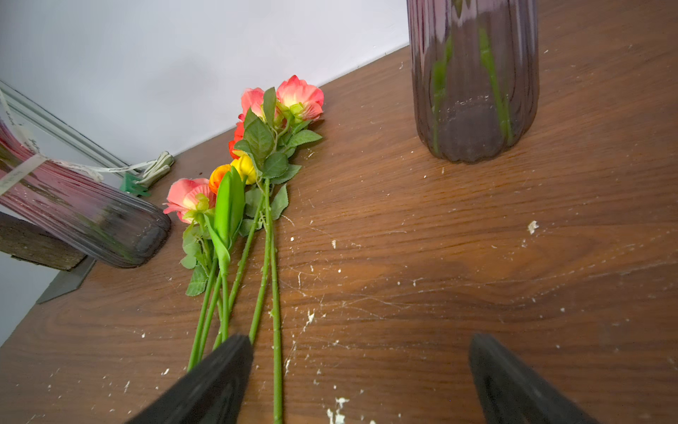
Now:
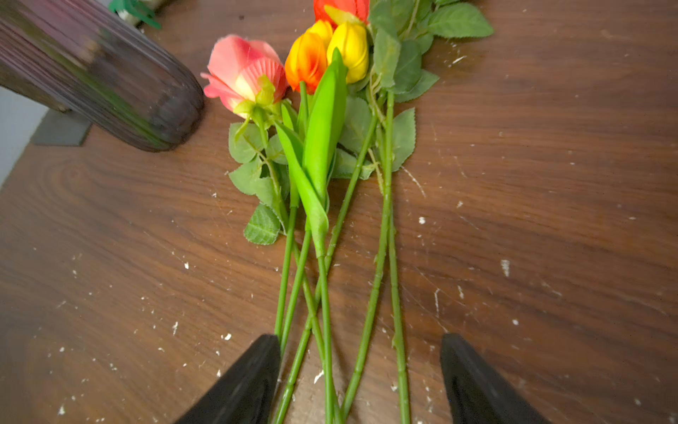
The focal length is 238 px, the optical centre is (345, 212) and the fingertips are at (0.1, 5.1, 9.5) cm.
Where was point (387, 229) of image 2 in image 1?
[269, 249]
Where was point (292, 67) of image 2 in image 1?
[211, 182]
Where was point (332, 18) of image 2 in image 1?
[238, 155]
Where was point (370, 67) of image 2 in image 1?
[260, 171]
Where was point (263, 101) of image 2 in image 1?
[201, 208]
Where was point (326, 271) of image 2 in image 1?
[232, 289]
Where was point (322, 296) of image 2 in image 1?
[227, 305]
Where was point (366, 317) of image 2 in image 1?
[256, 306]
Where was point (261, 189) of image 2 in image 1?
[198, 258]
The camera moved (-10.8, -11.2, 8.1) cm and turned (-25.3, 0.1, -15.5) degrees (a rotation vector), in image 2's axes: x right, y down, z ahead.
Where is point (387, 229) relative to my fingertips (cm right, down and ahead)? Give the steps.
Match in image 1: (269, 249)
Lens distortion: small
With the camera's turn undone = (269, 249) rotated by (25.3, -0.1, 15.5) degrees = (272, 119)
Disparity in x = 272 - 387 = -115 px
Pixels from centre = 272 - 345 = -73 px
Depth = (focal length * move right - pixels from centre * move ahead) / disparity = (238 * (-10.8) - (-73) * 8.1) / (-115) = (-2570.4 - (-591.3)) / (-115) = -1979.1 / (-115) = 17.2 cm
Right of the camera = (x - centre x) * depth / focal length = (387 - 345) * 17.2 / 238 = 3.0 cm
Down from the camera = (y - centre y) * depth / focal length = (229 - 212) * 17.2 / 238 = 1.2 cm
From the fingertips = (right, down, depth) - fingertips = (3.0, 1.2, 17.2) - (0.1, 5.1, 9.5) = (2.9, -3.9, 7.7) cm
Would the fingertips close on that exact spot? no
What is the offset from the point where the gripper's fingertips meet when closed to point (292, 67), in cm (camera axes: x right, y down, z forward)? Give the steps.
Match in image 1: (211, 182)
Lens distortion: small
With the camera's turn undone = (211, 182) rotated by (25.3, -0.1, 15.5) degrees = (213, 15)
Disparity in x = 213 - 292 = -79 px
Pixels from centre = 213 - 345 = -132 px
Depth = (focal length * move right - pixels from centre * move ahead) / disparity = (238 * (-10.8) - (-132) * 8.1) / (-79) = (-2570.4 - (-1069.2)) / (-79) = -1501.2 / (-79) = 19.0 cm
Right of the camera: about -4.2 cm
Down from the camera: about -10.8 cm
From the fingertips = (right, down, depth) - fingertips = (-4.2, -10.8, 19.0) - (0.1, 5.1, 9.5) = (-4.3, -15.9, 9.5) cm
Would the fingertips close on that exact spot? no
